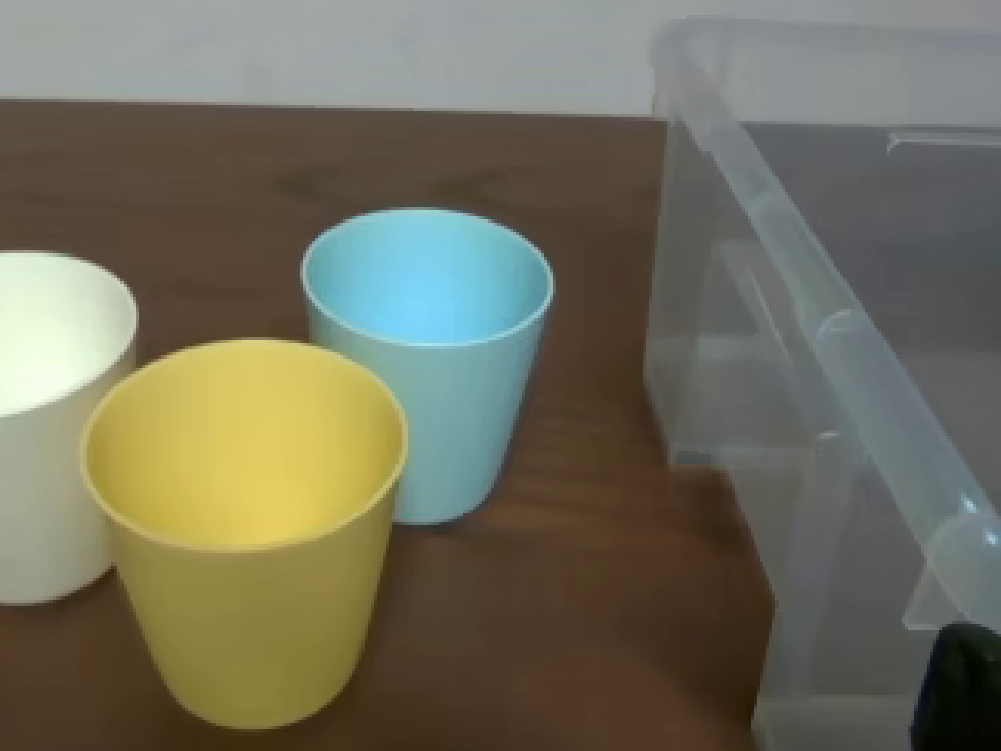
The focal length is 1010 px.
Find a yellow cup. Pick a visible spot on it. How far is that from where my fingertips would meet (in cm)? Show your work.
Where the fingertips would meet: at (411, 685), depth ~ 9.5 cm
Yellow cup: at (245, 440), depth ~ 27.9 cm
Forward = object depth - fingertip depth = 27.9 - 9.5 = 18.4 cm
Right of the fingertips ~ -4.8 cm
Down from the fingertips ~ -0.3 cm
Total distance = sqrt(forward**2 + right**2 + down**2) = sqrt(18.4**2 + (-4.8)**2 + (-0.3)**2) = 19.0 cm
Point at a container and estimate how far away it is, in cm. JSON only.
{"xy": [959, 199], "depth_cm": 37.5}
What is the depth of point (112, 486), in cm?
24.1
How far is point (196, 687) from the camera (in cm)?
25.9
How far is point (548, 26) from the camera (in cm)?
57.9
